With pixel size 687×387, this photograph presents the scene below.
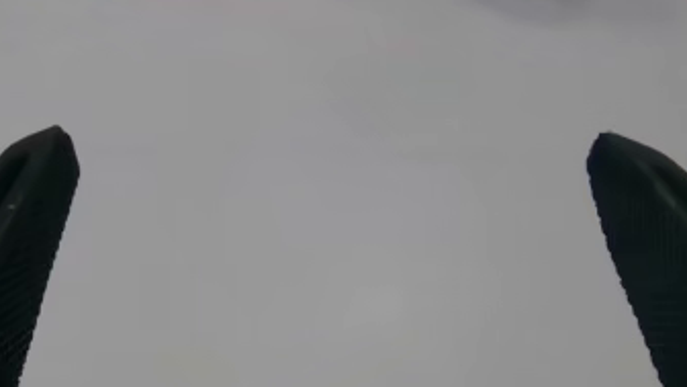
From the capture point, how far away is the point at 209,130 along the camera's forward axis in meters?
0.345

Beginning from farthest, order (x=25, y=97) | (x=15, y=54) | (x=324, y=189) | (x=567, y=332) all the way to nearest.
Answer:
(x=15, y=54), (x=25, y=97), (x=324, y=189), (x=567, y=332)

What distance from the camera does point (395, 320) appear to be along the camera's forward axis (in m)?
0.274

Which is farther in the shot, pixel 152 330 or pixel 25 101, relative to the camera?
pixel 25 101

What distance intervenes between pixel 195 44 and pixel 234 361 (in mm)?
220

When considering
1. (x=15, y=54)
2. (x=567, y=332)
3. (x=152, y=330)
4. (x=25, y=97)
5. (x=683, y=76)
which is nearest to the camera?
(x=152, y=330)

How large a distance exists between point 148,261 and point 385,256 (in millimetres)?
104

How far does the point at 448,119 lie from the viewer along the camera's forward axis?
37.2 cm

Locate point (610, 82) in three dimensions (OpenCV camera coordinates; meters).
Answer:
(0.160, -0.067, 0.415)

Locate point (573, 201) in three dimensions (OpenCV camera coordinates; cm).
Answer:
(11.2, 0.4, 33.7)

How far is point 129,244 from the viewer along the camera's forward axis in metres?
0.285

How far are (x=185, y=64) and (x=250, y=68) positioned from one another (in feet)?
0.127

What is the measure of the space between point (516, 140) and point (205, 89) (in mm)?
173

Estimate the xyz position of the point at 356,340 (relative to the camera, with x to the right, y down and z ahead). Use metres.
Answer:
(0.004, 0.058, 0.265)

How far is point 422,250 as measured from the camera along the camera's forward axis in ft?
0.992

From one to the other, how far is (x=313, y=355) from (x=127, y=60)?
21.9cm

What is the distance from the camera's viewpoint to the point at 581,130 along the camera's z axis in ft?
1.242

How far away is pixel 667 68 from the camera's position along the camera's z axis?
433 millimetres

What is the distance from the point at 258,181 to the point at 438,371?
0.124m

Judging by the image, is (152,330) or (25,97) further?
(25,97)

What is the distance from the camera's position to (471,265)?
30.0cm

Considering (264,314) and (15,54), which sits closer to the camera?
(264,314)

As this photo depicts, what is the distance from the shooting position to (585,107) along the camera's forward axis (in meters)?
0.395
